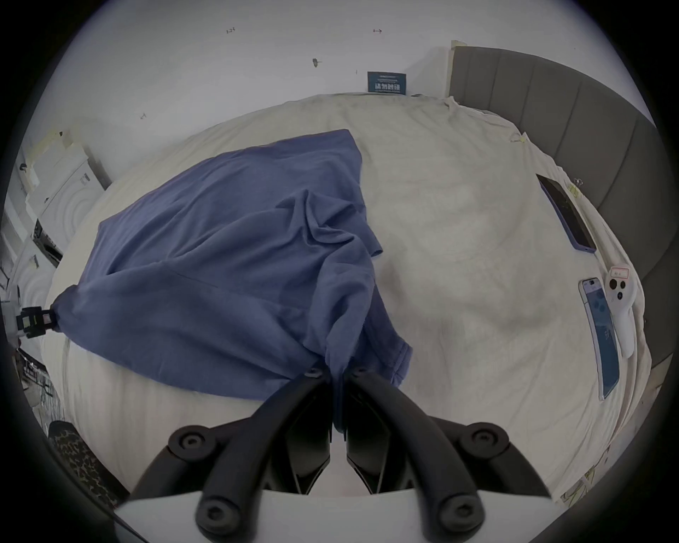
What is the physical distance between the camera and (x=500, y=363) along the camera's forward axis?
10.8 cm

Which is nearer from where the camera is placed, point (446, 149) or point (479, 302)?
point (479, 302)

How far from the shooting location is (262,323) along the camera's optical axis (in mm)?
138

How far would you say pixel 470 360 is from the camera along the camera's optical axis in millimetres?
113

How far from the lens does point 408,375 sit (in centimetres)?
11.5

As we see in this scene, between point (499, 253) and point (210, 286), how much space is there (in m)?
0.27

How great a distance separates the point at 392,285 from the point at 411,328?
1.40 inches

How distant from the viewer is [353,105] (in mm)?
459

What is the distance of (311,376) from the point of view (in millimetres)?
83

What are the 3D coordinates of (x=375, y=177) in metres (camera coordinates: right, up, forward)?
(0.042, 0.112, 0.220)

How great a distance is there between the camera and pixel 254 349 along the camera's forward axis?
0.13 meters

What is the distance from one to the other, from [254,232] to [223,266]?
0.04 meters

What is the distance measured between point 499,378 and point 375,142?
0.34 meters

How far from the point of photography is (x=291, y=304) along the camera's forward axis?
0.15 meters

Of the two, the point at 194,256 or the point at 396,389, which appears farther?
the point at 194,256

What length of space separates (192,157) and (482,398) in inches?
26.30

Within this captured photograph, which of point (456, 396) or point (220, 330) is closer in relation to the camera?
point (456, 396)

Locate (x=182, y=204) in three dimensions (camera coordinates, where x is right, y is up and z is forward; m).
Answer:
(-0.231, 0.099, 0.225)

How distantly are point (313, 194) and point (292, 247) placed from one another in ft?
0.20

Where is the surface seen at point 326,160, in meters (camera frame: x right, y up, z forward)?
(-0.017, 0.138, 0.223)

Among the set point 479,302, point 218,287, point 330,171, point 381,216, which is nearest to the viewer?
point 479,302

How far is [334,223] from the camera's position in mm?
175

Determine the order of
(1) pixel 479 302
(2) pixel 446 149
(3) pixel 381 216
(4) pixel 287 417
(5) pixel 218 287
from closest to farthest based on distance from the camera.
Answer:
(4) pixel 287 417 → (1) pixel 479 302 → (5) pixel 218 287 → (3) pixel 381 216 → (2) pixel 446 149
